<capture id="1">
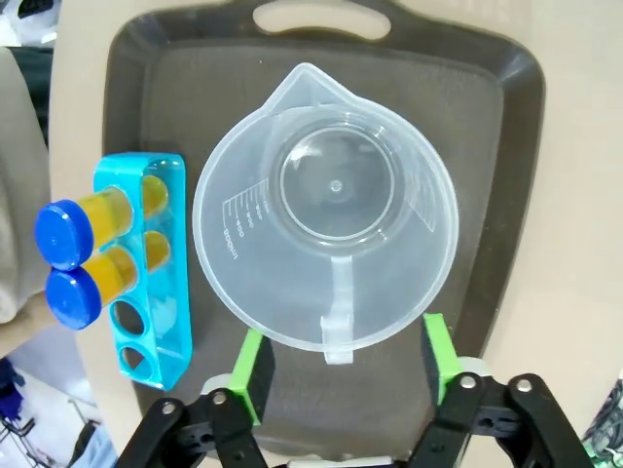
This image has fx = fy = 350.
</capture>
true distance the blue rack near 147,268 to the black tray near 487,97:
247 mm
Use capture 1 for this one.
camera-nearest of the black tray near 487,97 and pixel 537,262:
the black tray near 487,97
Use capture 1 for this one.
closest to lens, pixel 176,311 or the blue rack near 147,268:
the blue rack near 147,268
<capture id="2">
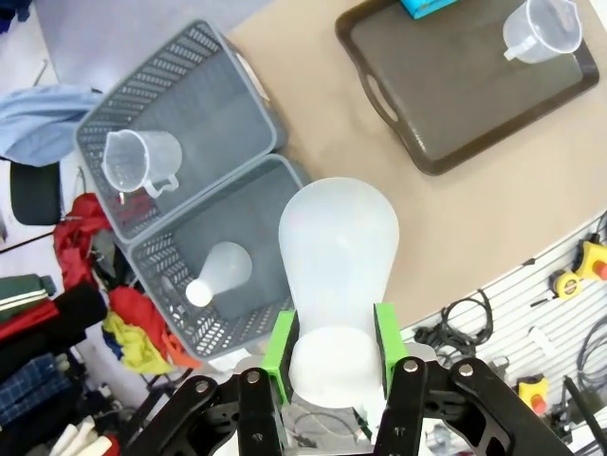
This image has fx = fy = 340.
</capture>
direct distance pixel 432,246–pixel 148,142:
481 mm
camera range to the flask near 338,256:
178 mm
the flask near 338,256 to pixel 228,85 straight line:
458 mm
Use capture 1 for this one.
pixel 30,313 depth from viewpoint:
368 mm
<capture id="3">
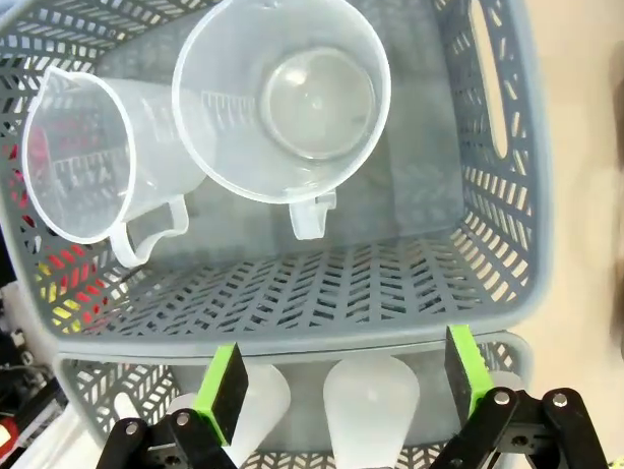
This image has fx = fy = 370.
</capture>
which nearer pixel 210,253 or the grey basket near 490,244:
the grey basket near 490,244
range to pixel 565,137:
230 mm
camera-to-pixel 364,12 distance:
225 mm
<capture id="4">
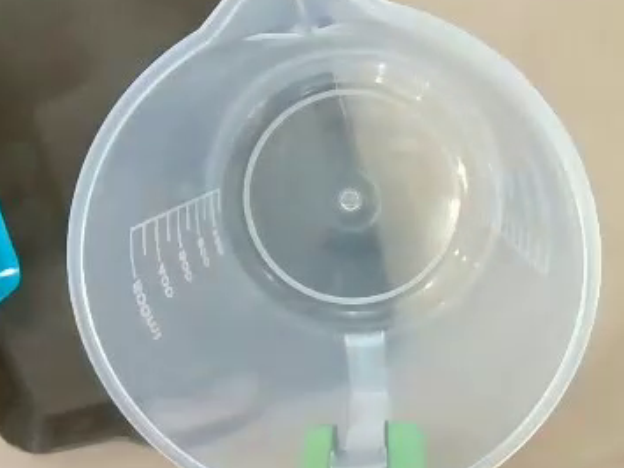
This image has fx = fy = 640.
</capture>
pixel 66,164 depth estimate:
381 mm
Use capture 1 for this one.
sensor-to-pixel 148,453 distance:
77 mm
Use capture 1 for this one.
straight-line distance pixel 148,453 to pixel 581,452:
116 mm
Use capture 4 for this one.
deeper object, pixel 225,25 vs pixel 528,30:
pixel 528,30
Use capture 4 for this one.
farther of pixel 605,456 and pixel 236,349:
pixel 605,456
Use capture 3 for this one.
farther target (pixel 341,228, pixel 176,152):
pixel 341,228
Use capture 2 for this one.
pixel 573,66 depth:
410 mm
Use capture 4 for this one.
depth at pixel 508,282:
147 mm
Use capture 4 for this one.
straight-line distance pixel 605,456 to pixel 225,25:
495 mm
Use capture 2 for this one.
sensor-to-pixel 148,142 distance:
471 mm
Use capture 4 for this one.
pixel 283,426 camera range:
139 mm
